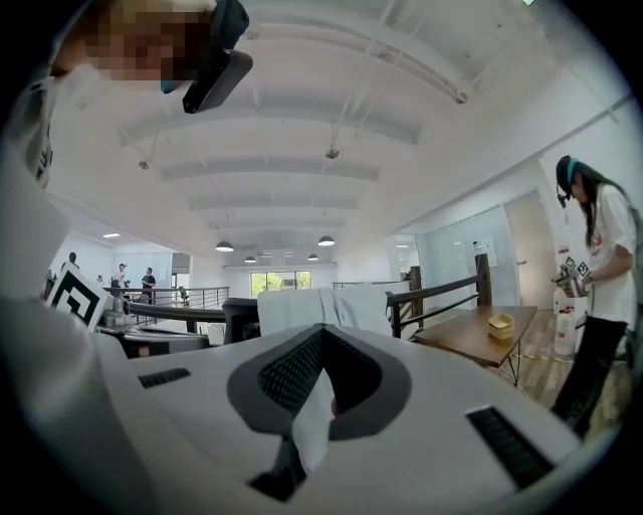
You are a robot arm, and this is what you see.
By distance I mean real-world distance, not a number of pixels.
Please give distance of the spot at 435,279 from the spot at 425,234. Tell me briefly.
About 5.0 ft.
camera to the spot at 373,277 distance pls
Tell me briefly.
Maybe 16.6 ft.
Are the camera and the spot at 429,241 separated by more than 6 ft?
yes
